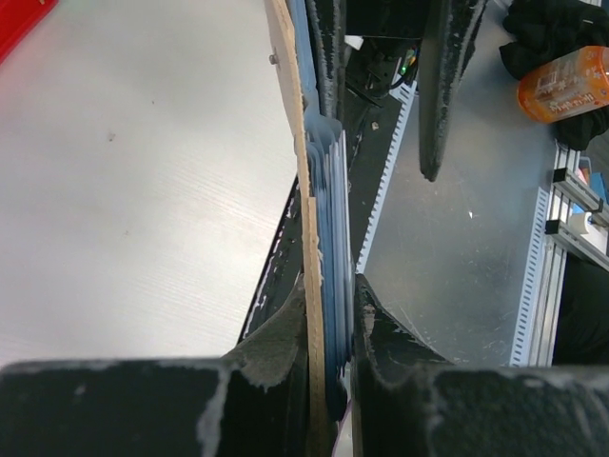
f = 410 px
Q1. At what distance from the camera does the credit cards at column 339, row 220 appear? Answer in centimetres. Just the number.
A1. 9.5

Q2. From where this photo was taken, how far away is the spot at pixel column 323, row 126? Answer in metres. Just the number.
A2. 0.098

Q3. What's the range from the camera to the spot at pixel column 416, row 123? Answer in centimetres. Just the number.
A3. 60.5

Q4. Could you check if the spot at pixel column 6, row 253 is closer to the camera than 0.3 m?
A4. no

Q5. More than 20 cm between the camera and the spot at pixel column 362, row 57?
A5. yes

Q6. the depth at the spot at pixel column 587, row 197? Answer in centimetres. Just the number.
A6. 79.1

